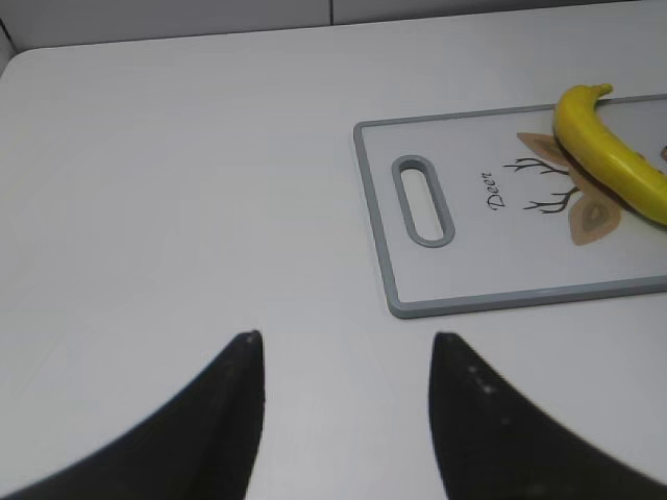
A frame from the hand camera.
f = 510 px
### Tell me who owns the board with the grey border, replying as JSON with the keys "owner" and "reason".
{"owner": null, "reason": "The photo doesn't show who owns the board."}

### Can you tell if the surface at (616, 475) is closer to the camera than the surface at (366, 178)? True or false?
True.

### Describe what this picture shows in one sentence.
A white tabletop holds a grey-edged board with a leafy design and a yellow banana on it, while two dark, blurry gripper fingers reach in from the bottom edge.

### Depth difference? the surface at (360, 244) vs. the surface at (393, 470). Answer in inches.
4.5

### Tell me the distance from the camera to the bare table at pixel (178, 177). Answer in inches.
19.1

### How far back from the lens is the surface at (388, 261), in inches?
16.0

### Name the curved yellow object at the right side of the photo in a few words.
A banana

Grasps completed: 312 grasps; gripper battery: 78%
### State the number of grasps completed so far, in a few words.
312 grasps

